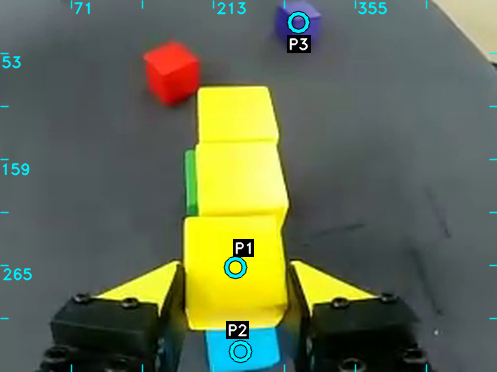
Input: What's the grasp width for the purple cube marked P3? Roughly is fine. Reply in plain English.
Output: roughly 0.04 meters
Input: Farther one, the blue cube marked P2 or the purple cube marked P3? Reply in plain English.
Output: That's the purple cube.
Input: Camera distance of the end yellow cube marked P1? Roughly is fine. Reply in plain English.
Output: That's 0.10 meters.
